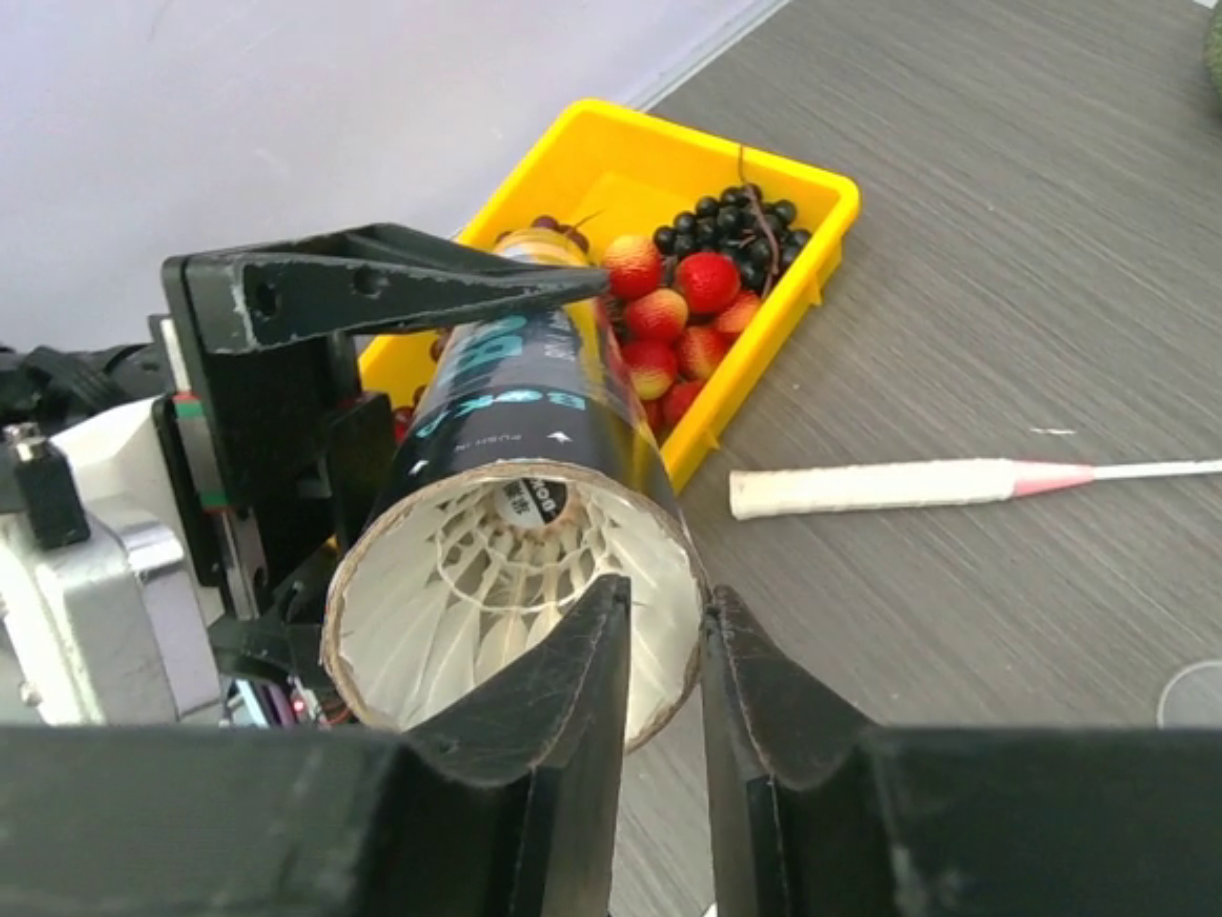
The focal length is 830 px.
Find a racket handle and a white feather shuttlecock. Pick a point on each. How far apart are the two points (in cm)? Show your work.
Racket handle: at (947, 482), depth: about 47.1 cm
White feather shuttlecock: at (451, 587), depth: about 16.8 cm
Gap across the image: about 20.3 cm
Depth gap = 47.1 - 16.8 = 30.3 cm
Total distance = sqrt(gap across the image^2 + depth gap^2) = sqrt(20.3^2 + 30.3^2) = 36.5 cm
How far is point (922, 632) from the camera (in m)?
0.461
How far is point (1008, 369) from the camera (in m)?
0.510
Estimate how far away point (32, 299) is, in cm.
57.6
